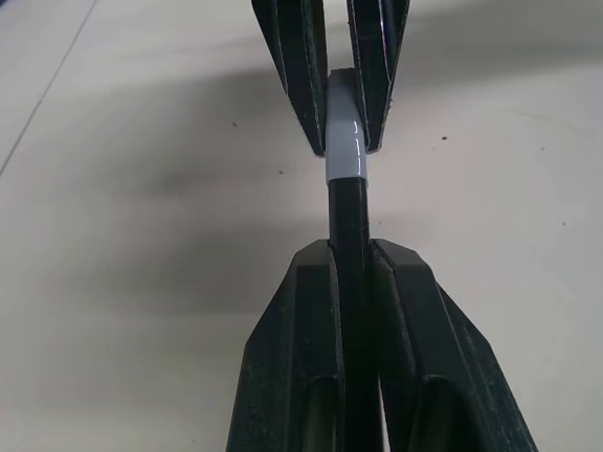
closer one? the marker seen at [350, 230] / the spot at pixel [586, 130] marker seen at [350, 230]
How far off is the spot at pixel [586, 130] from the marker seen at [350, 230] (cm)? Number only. 13.5
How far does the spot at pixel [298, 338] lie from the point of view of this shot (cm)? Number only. 6.4
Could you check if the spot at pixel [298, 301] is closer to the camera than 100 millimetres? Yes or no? yes
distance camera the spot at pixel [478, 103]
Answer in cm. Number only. 18.3
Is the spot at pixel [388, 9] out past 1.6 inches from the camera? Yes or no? yes
